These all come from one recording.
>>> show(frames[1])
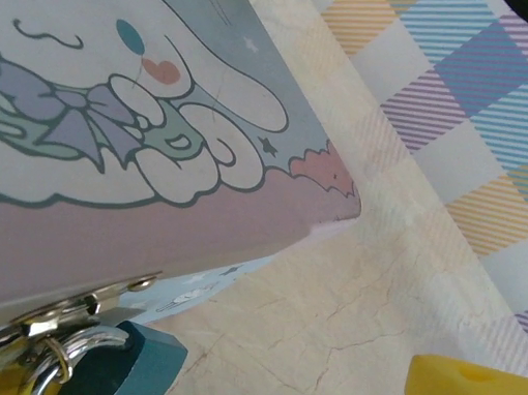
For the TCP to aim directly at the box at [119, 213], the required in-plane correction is 0.02 metres to the left and 0.05 metres up.
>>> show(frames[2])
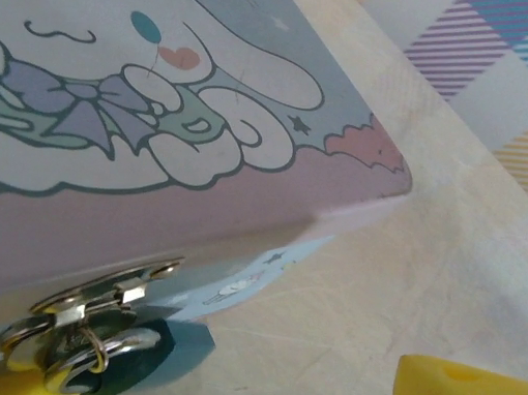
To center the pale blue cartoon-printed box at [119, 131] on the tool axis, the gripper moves 0.02 metres to the left and 0.06 metres up.
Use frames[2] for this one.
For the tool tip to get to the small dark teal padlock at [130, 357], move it 0.02 metres to the left, 0.02 metres up and 0.01 metres back.
